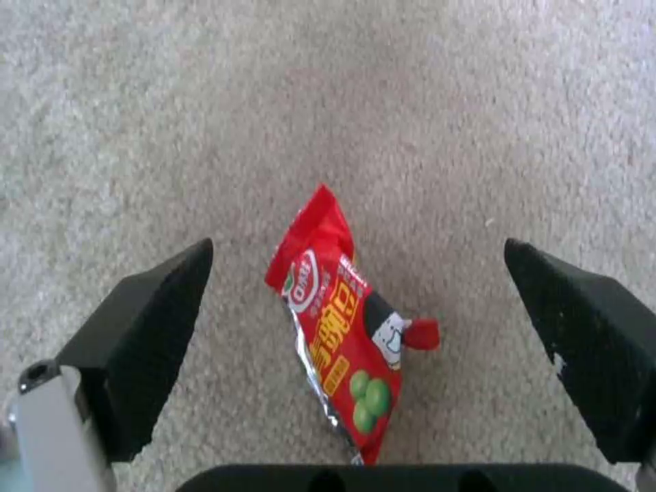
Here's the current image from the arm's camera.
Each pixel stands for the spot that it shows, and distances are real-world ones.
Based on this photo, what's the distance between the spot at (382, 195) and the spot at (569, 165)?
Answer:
Roughly 10 cm.
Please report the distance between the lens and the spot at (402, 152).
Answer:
Roughly 17 cm.
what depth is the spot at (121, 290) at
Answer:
Roughly 9 cm.
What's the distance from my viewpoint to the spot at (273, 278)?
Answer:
Roughly 14 cm.
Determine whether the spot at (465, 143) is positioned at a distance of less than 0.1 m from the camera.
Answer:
No.
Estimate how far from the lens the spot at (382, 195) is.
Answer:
Roughly 16 cm.
